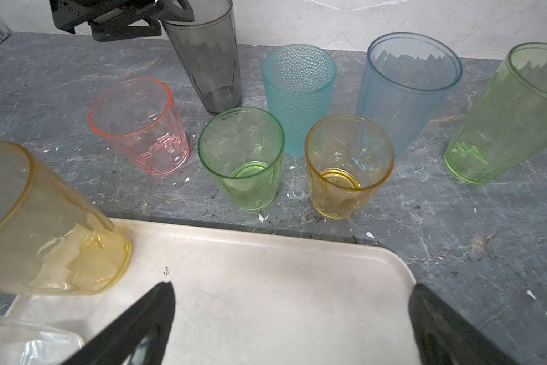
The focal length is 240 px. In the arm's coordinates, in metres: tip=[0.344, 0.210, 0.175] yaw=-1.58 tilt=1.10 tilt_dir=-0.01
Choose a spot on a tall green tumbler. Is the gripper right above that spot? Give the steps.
Tall green tumbler: pixel (542, 97)
Spot straight below the gripper: (295, 325)
Error right in the image ~ 0.203 m
Error up in the image ~ 0.140 m
Image right, in the arm's axes = (cos(yaw), sin(yaw)) = (cos(-1.58), sin(-1.58)) = (-0.009, -1.000)
Image up, in the arm's axes = (-sin(yaw), cos(yaw)) = (1.000, -0.009)
Move = error right * image right + error up * image up = 0.203 * (-0.009, -1.000) + 0.140 * (1.000, -0.009) = (0.138, -0.204) m
Target = tip + move = (0.344, 0.210) + (0.138, -0.204) = (0.482, 0.006) m
Distance to move = sqrt(0.138**2 + (-0.204)**2) = 0.246 m
Lined up (within 0.02 m)? 0.246 >= 0.02, so no
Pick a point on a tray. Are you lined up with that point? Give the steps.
Tray: pixel (281, 302)
Spot straight below the gripper: (295, 325)
Error right in the image ~ -0.014 m
Error up in the image ~ 0.018 m
Image right, in the arm's axes = (cos(yaw), sin(yaw)) = (cos(-1.58), sin(-1.58)) = (-0.009, -1.000)
Image up, in the arm's axes = (-sin(yaw), cos(yaw)) = (1.000, -0.009)
Move = error right * image right + error up * image up = -0.014 * (-0.009, -1.000) + 0.018 * (1.000, -0.009) = (0.018, 0.014) m
Target = tip + move = (0.344, 0.210) + (0.018, 0.014) = (0.362, 0.224) m
Distance to move = sqrt(0.018**2 + 0.014**2) = 0.023 m
Lined up (within 0.02 m)? 0.023 >= 0.02, so no
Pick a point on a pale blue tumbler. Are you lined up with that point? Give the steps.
Pale blue tumbler: pixel (300, 70)
Spot straight below the gripper: (295, 325)
Error right in the image ~ 0.005 m
Error up in the image ~ 0.229 m
Image right, in the arm's axes = (cos(yaw), sin(yaw)) = (cos(-1.58), sin(-1.58)) = (-0.009, -1.000)
Image up, in the arm's axes = (-sin(yaw), cos(yaw)) = (1.000, -0.009)
Move = error right * image right + error up * image up = 0.005 * (-0.009, -1.000) + 0.229 * (1.000, -0.009) = (0.229, -0.007) m
Target = tip + move = (0.344, 0.210) + (0.229, -0.007) = (0.573, 0.203) m
Distance to move = sqrt(0.229**2 + (-0.007)**2) = 0.229 m
Lined up (within 0.02 m)? 0.229 >= 0.02, so no
